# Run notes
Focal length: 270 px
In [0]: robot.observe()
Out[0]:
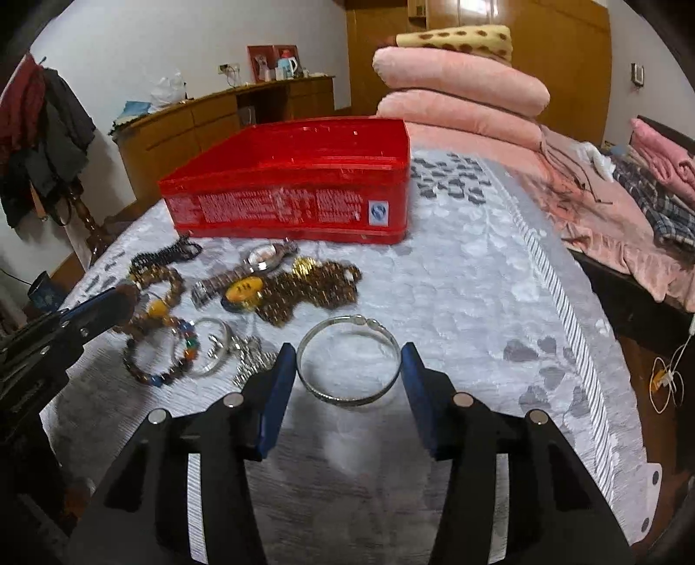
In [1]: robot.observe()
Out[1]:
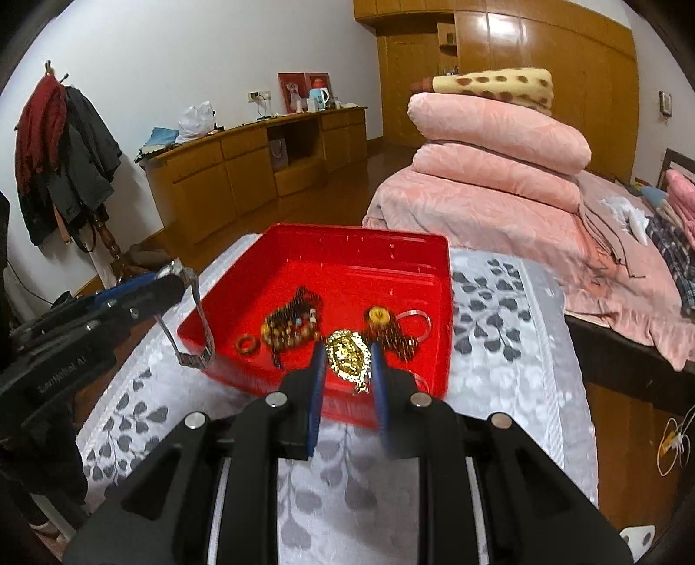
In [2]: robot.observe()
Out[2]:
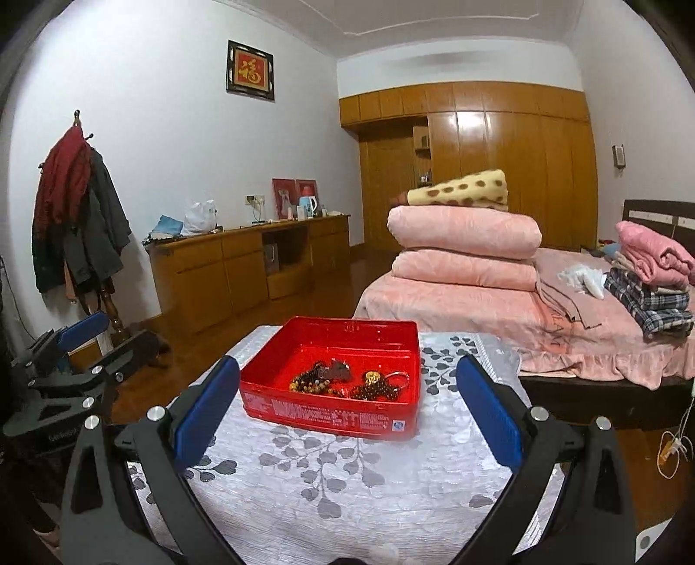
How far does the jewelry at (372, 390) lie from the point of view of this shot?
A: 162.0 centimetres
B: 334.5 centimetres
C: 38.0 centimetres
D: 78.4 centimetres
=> C
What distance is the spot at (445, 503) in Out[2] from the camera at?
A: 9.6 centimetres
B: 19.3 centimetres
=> B
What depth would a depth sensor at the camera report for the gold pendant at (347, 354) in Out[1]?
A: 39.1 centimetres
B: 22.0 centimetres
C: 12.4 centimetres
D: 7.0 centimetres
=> C
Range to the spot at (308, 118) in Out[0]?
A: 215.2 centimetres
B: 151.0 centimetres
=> A
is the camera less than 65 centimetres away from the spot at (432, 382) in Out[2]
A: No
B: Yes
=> B
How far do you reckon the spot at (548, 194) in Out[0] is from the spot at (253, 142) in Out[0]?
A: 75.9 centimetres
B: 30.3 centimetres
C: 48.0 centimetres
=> A
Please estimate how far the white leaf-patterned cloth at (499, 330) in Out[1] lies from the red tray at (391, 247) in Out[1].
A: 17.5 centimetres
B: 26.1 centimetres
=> A
